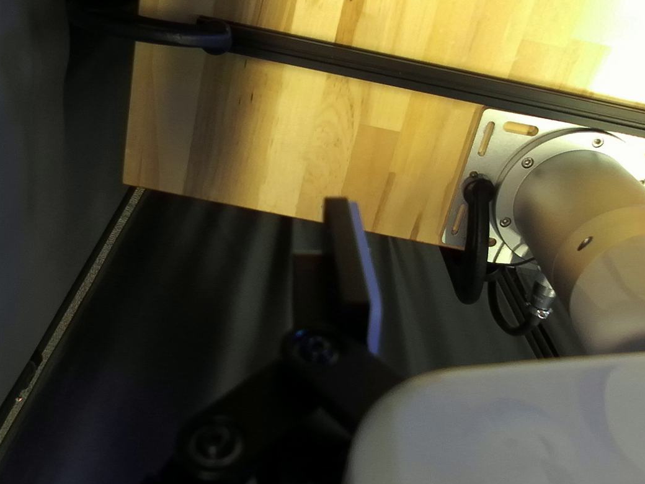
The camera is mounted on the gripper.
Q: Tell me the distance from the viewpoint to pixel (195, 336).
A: I'd estimate 33.0 in.
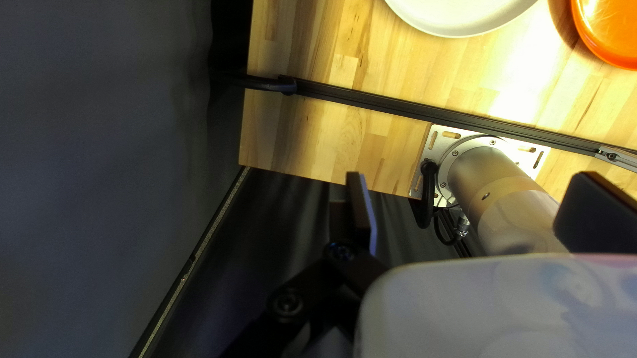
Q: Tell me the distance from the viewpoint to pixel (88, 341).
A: I'd estimate 17.7 in.
